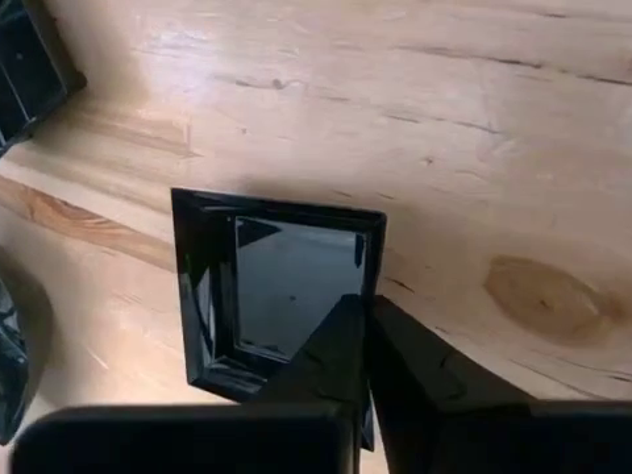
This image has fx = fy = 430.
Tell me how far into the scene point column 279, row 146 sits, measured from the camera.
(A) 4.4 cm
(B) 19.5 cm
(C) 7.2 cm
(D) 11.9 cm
(D)
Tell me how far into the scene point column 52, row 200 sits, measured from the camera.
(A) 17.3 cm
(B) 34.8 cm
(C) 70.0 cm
(A)
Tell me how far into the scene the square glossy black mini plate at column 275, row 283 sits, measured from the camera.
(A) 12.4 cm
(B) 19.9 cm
(A)
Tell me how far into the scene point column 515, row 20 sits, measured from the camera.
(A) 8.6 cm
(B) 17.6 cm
(A)
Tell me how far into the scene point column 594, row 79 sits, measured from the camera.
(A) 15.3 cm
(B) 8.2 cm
(B)
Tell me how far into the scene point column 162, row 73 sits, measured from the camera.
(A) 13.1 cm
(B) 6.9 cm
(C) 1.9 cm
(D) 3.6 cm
(A)
